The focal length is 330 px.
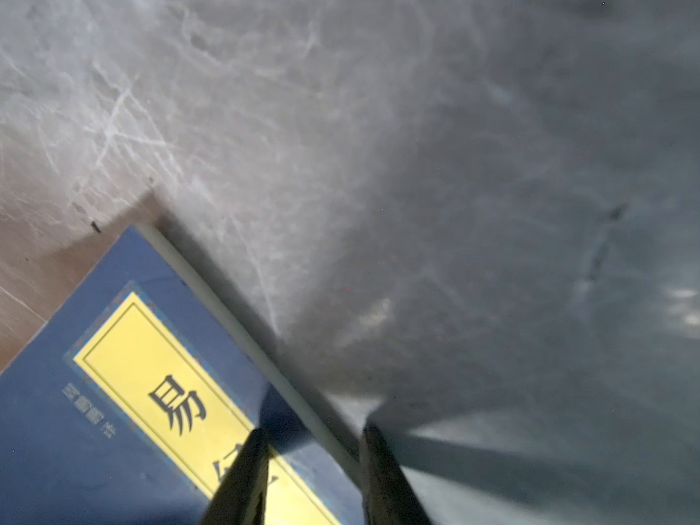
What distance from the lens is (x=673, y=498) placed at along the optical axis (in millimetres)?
69

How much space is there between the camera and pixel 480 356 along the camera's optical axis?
72mm

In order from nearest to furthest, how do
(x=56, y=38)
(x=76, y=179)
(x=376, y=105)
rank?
(x=376, y=105), (x=56, y=38), (x=76, y=179)

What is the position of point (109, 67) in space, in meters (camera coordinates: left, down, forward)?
(0.063, -0.048, 0.078)

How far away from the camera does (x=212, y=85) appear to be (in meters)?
0.069

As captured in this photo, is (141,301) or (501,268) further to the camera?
(141,301)

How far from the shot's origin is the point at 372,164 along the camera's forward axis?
0.064m

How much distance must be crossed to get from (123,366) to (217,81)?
8.0 centimetres

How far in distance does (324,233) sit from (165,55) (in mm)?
53

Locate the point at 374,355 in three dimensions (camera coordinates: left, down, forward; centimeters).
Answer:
(-0.5, 2.2, 8.4)

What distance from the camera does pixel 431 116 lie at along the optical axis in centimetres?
5.7

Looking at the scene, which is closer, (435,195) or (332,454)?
(435,195)

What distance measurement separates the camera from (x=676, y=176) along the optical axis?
0.050 metres

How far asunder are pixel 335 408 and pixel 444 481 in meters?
0.033

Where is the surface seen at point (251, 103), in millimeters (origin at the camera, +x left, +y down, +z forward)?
(21, -32, 68)

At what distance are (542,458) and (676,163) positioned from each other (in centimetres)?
5.9

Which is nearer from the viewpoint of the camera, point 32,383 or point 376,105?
point 376,105

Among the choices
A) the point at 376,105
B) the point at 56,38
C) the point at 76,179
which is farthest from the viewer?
the point at 76,179

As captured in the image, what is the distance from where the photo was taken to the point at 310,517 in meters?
0.096

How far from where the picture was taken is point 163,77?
0.073 meters

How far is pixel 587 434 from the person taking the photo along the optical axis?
0.070 metres

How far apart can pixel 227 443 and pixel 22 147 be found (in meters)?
0.126

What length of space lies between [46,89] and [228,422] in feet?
0.362
